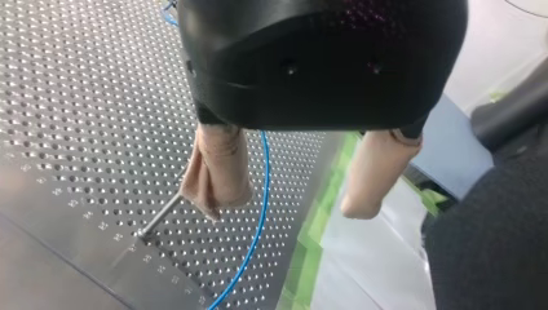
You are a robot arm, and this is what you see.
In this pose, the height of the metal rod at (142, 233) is 0.089 metres.
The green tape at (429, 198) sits 1.078 metres from the camera.
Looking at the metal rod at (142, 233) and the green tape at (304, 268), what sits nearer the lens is the metal rod.
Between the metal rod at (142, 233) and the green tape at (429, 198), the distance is 0.842 metres.
